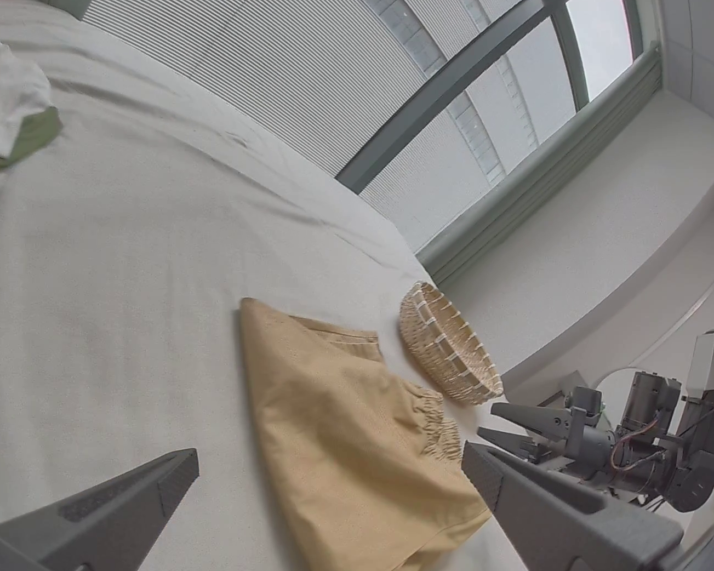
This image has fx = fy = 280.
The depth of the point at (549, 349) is 6 ft.
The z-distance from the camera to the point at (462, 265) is 6 ft.
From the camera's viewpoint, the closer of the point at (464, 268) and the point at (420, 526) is the point at (420, 526).
